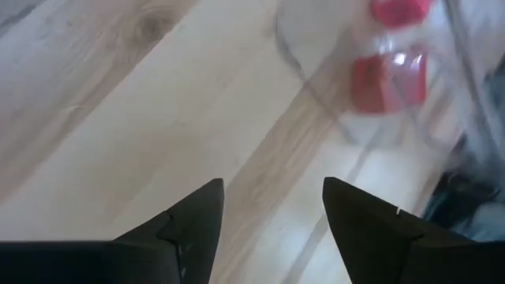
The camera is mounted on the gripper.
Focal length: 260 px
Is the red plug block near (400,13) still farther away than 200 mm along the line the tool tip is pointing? no
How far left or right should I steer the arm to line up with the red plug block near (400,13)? Approximately 114 mm to the right.
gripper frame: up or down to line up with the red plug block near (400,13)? Move up.
